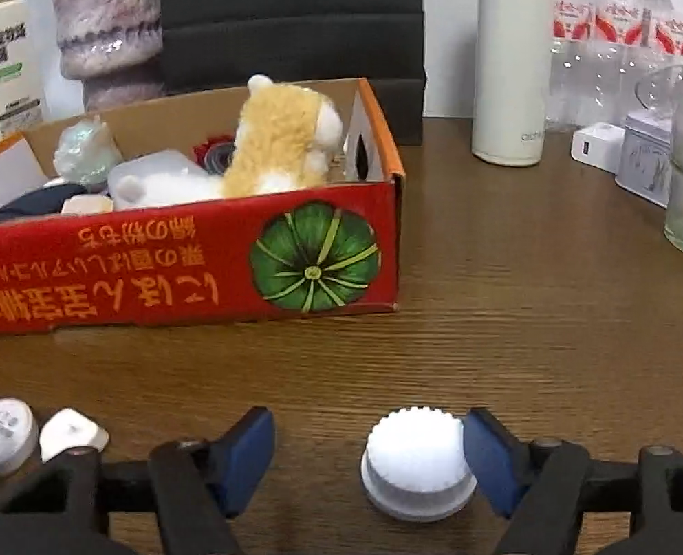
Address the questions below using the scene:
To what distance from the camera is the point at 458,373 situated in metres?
0.216

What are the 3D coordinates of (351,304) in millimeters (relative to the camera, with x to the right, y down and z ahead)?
(5, 13, 246)

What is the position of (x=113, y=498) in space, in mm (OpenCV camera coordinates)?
(-44, 42, 85)

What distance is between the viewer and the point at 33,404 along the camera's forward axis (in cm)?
20.9

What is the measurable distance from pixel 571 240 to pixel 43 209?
14.42 inches

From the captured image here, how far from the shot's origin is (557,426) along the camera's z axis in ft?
0.609

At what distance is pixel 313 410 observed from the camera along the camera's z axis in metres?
0.203

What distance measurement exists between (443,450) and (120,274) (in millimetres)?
166

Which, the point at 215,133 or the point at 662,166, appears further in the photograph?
the point at 215,133

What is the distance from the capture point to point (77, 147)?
0.368 meters

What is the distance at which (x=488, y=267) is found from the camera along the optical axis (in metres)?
0.285

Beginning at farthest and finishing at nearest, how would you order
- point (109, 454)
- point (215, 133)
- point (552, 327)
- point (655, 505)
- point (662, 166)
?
point (215, 133) → point (662, 166) → point (552, 327) → point (109, 454) → point (655, 505)

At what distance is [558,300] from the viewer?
0.255m

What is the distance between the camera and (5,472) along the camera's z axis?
0.172m

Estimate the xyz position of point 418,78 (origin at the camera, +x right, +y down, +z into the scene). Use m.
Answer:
(0.068, -0.181, 0.437)

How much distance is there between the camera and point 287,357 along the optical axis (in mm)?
230

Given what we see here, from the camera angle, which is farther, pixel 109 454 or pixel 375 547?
pixel 109 454

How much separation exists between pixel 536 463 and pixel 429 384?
0.400ft

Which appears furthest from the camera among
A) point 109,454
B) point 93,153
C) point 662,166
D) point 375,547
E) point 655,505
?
point 93,153

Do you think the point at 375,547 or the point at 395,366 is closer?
the point at 375,547

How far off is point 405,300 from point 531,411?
0.304 ft

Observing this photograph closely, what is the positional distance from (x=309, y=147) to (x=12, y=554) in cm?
23.3

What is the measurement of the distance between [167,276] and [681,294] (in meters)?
0.282
